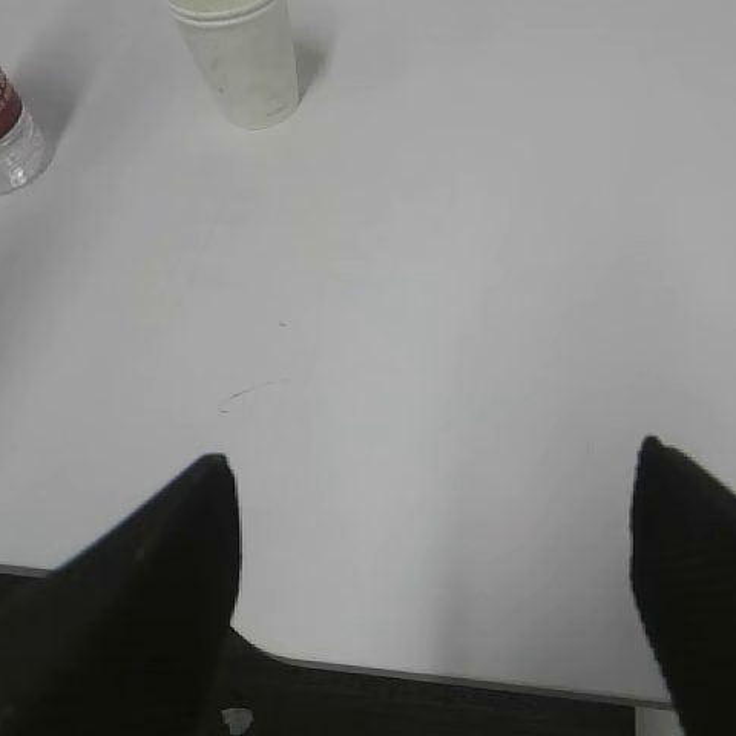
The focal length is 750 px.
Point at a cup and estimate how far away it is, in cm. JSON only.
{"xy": [243, 60], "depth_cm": 45.4}
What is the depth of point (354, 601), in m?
0.322
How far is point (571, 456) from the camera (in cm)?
35.6
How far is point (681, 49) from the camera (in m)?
0.531
